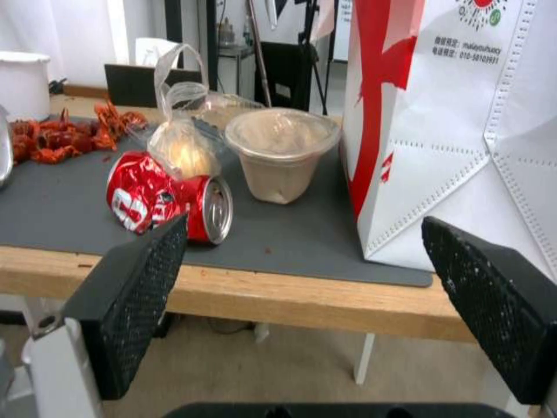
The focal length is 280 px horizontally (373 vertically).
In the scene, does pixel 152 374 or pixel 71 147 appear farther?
pixel 152 374

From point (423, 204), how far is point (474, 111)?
6.9 cm

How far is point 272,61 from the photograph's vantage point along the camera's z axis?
272.4cm

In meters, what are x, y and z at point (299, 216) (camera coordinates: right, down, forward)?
(0.025, 0.006, 0.353)

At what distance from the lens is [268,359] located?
120.2 cm

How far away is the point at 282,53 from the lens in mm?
2681

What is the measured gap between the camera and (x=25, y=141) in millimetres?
426

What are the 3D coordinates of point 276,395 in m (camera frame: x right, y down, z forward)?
(-0.010, 0.534, 1.087)

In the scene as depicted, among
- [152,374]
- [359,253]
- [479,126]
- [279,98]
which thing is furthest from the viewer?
[279,98]

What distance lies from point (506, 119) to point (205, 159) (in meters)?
0.33

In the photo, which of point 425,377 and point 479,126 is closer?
point 479,126

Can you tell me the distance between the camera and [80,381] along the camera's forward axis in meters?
0.06

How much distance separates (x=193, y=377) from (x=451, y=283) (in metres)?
1.18

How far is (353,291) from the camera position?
0.25 metres

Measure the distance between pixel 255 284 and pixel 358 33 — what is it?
25.1 cm

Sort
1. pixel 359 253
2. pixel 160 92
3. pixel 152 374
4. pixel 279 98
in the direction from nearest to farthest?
pixel 359 253 < pixel 160 92 < pixel 152 374 < pixel 279 98

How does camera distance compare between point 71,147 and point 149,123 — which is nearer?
point 71,147

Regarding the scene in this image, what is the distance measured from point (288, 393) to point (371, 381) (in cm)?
35.5

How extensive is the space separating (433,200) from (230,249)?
197 mm

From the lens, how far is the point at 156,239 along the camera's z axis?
0.319 ft

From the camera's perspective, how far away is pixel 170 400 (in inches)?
40.76

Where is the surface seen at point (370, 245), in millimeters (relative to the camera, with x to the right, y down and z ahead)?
(89, 26, 275)

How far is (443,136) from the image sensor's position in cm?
23.4
